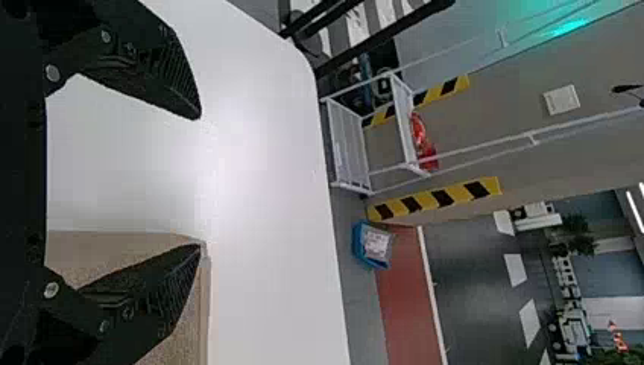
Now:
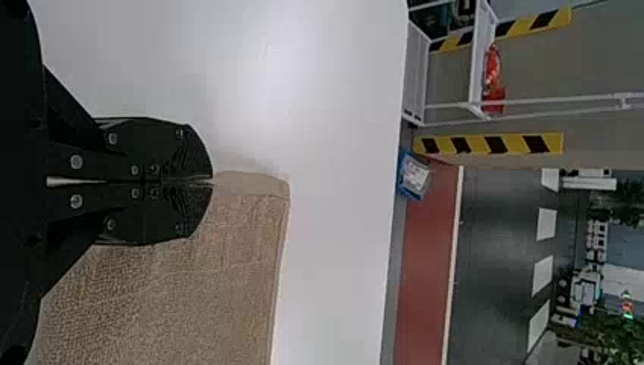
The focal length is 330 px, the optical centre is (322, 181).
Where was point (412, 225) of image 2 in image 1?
[386, 296]
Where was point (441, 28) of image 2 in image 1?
[367, 106]
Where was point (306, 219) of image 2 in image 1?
[229, 273]
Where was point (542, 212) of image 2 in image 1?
[508, 258]
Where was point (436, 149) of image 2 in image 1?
[390, 214]
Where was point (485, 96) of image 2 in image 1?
[419, 155]
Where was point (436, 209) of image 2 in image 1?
[406, 274]
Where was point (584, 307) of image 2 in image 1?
[580, 349]
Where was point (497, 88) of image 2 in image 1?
[428, 147]
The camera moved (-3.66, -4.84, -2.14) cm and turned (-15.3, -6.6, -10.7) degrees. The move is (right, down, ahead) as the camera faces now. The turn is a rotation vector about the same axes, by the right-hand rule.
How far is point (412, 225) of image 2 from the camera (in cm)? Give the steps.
Match in image 1: (386, 296)
Lens distortion: small
Corrected for the turn = (386, 296) rotated by (15.3, 6.6, 10.7) degrees = (408, 218)
Shift in y = 218 - 225 = -7 px, too small to triangulate
Depth: about 232.1 cm
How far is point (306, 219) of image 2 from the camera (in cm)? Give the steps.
Match in image 1: (229, 273)
Lens distortion: small
Corrected for the turn = (229, 273) rotated by (15.3, 6.6, 10.7) degrees = (265, 168)
Shift in y = 168 - 219 = -51 px
Pixels from centre = 168 - 181 = -13 px
Depth = (focal length * move down - pixels from centre * move ahead) / shift = (330 * (-4.84) - (-13) * (-2.14)) / (-51) = (-1597.2 - 27.82) / (-51) = -1625.02 / (-51) = 31.9 cm
